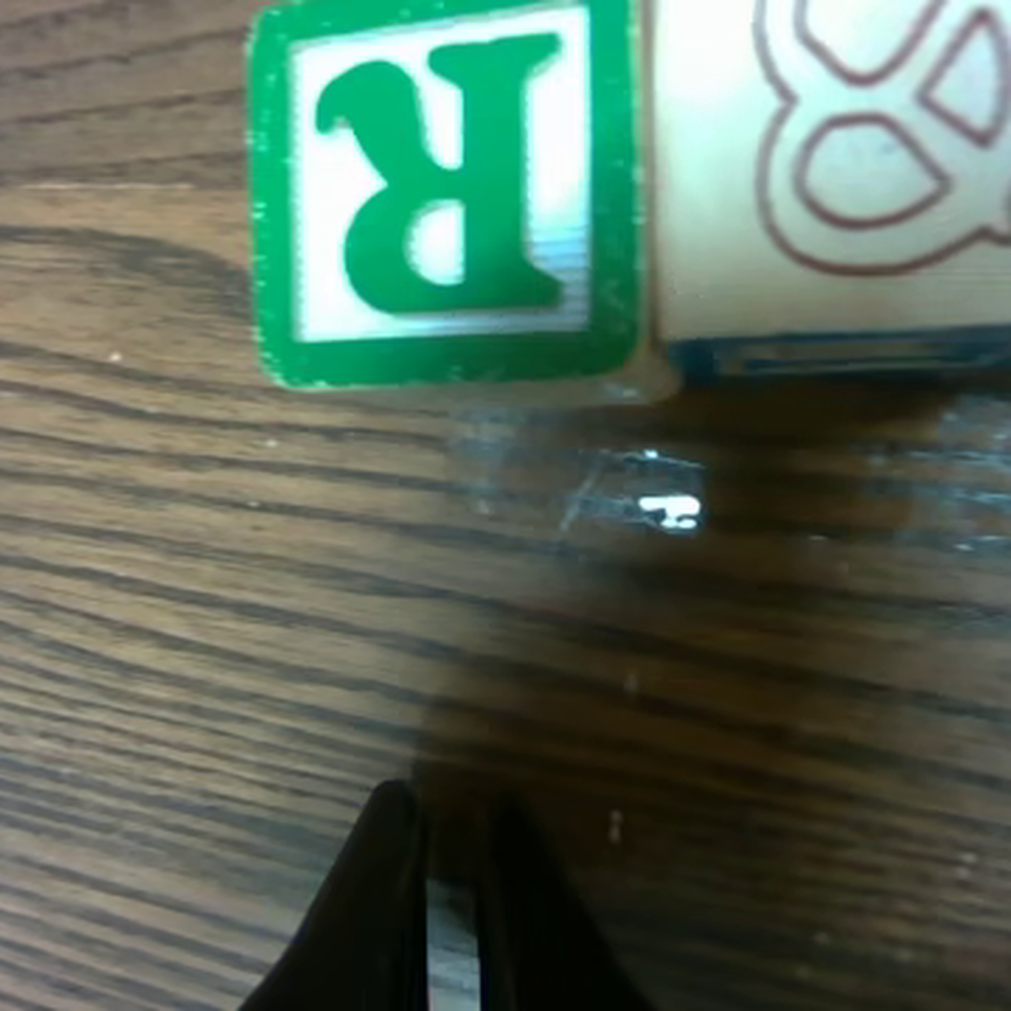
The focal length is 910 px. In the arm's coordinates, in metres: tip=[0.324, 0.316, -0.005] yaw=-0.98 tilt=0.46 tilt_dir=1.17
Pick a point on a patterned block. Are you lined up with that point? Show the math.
Patterned block: at (447, 220)
Spot straight below the gripper: (490, 818)
Gap right in the image ~ 0.005 m, ignoring height (the point only appears left of the landing spot because of the viewpoint)
Gap up in the image ~ 0.057 m
Image right, in the arm's axes = (cos(yaw), sin(yaw)) = (cos(-0.98), sin(-0.98)) = (0.557, -0.830)
Image up, in the arm's axes = (-sin(yaw), cos(yaw)) = (0.830, 0.557)
Move = gap right * image right + gap up * image up = 0.005 * (0.557, -0.830) + 0.057 * (0.830, 0.557) = (0.050, 0.028) m
Target = tip + move = (0.324, 0.316) + (0.050, 0.028) = (0.374, 0.344) m
Length of the move = sqrt(0.050**2 + 0.028**2) = 0.057 m
Lined up (within 0.02 m)? 0.057 >= 0.02, so no
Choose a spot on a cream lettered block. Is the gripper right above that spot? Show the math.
Cream lettered block: at (902, 209)
Spot straight below the gripper: (490, 818)
Gap right in the image ~ 0.035 m
Gap up in the image ~ 0.056 m
Image right, in the arm's axes = (cos(yaw), sin(yaw)) = (cos(-0.98), sin(-0.98)) = (0.557, -0.830)
Image up, in the arm's axes = (-sin(yaw), cos(yaw)) = (0.830, 0.557)
Move = gap right * image right + gap up * image up = 0.035 * (0.557, -0.830) + 0.056 * (0.830, 0.557) = (0.066, 0.002) m
Target = tip + move = (0.324, 0.316) + (0.066, 0.002) = (0.390, 0.318) m
Length of the move = sqrt(0.066**2 + 0.002**2) = 0.066 m
Lined up (within 0.02 m)? 0.066 >= 0.02, so no
